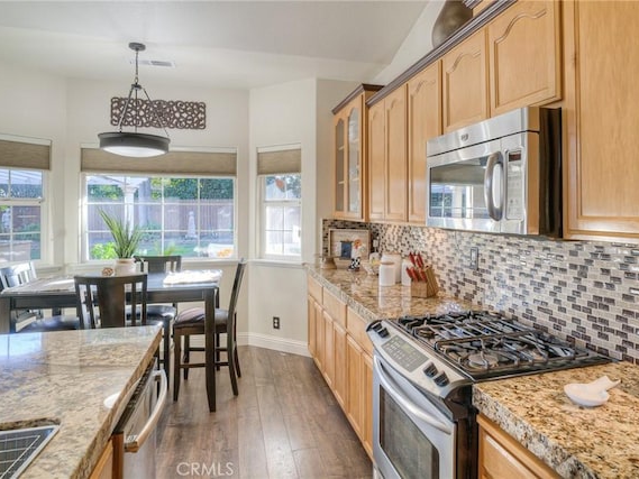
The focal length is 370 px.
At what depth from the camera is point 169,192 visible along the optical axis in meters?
4.17

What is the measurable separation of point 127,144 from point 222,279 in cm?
191

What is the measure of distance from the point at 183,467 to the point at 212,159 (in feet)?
9.92

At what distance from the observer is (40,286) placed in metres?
2.83

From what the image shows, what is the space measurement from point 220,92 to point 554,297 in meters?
3.80

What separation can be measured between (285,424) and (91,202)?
3.14 meters

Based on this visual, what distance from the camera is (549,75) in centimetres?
127

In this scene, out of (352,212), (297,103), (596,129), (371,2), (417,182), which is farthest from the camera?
(297,103)

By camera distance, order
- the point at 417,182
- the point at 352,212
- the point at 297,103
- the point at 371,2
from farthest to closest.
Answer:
1. the point at 297,103
2. the point at 352,212
3. the point at 371,2
4. the point at 417,182

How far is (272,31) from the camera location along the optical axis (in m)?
2.99

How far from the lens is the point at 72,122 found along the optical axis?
12.8 ft

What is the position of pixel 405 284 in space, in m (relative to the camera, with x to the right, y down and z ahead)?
(0.60, 0.31, 2.58)

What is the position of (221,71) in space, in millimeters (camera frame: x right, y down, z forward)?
(-958, -1652, 3672)

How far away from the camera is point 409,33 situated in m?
3.07

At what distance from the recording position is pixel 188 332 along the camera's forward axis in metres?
2.91

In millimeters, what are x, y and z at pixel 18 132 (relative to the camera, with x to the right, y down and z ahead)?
(-2893, -1026, 3597)

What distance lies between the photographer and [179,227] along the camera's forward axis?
420 cm

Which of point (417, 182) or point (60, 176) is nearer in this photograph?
point (417, 182)

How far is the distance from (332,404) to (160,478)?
1.27 m

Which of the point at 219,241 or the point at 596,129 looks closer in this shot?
the point at 596,129

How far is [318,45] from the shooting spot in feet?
10.4

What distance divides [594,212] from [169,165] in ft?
12.9

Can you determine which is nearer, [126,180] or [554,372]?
[554,372]
